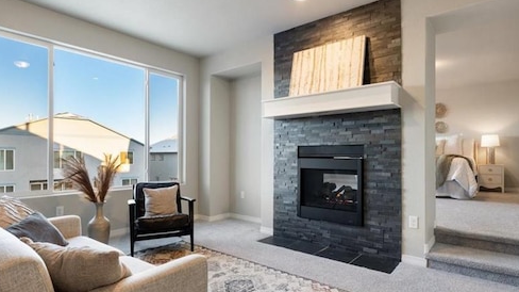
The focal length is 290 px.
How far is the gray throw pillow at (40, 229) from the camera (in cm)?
170.9
